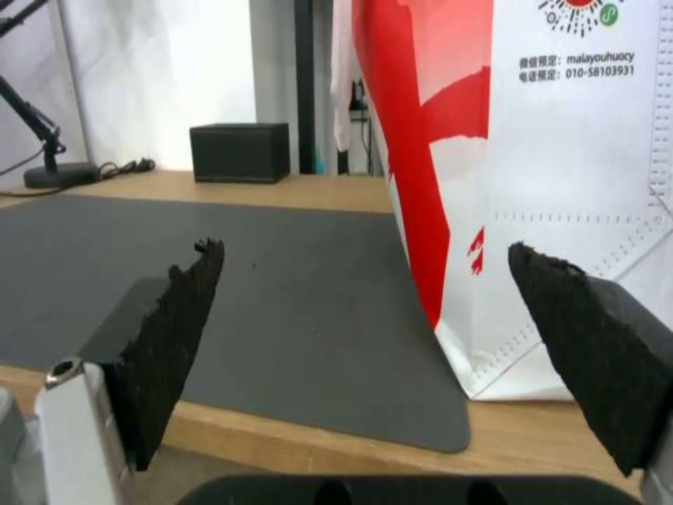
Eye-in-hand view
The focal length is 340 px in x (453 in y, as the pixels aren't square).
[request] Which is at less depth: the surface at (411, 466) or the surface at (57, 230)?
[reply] The closer one is the surface at (411, 466).
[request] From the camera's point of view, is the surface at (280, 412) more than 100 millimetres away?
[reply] Yes
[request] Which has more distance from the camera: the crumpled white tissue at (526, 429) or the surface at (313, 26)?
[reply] I don't see a crumpled white tissue.
